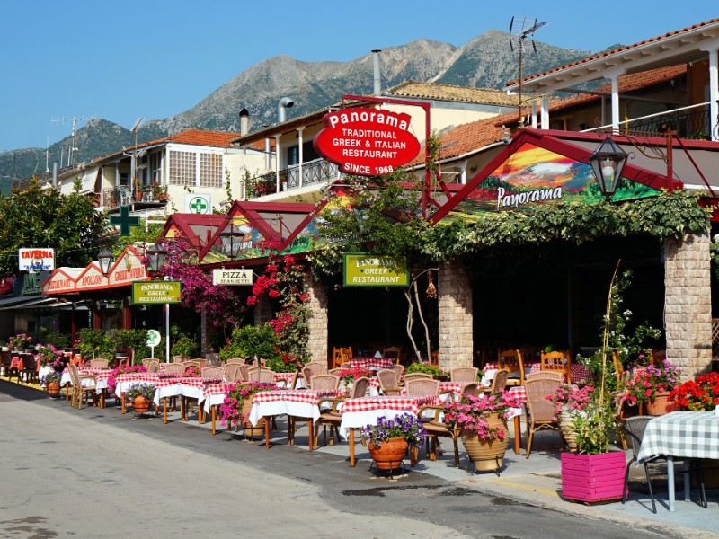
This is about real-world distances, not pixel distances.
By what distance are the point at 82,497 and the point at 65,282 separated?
21.7m

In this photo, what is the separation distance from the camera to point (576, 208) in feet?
51.8

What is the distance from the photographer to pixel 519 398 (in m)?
14.0

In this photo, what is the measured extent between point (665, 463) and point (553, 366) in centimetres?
668

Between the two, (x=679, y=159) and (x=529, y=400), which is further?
(x=679, y=159)

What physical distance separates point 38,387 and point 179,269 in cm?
829

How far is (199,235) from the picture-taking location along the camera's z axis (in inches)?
1112

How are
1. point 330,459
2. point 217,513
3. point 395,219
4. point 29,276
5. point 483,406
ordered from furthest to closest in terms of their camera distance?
point 29,276, point 395,219, point 330,459, point 483,406, point 217,513

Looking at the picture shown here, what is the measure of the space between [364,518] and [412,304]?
41.5 ft

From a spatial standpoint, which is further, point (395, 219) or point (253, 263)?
point (253, 263)

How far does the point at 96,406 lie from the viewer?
24.5 meters

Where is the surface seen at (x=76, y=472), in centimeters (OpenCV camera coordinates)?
(-366, 264, 1341)

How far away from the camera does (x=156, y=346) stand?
30.0m

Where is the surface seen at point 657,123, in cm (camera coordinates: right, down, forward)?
(727, -356, 2525)

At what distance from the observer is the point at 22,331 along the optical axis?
172ft

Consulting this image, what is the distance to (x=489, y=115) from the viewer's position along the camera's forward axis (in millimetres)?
42406

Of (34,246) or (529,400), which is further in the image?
(34,246)

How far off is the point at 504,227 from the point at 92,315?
28.1 m

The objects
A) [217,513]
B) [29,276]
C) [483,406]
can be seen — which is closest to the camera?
[217,513]

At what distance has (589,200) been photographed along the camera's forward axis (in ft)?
52.7

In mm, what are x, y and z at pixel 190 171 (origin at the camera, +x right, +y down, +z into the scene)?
(-8934, -5190, 54594)

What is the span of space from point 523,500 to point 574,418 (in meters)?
1.29

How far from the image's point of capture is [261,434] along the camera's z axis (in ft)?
56.2
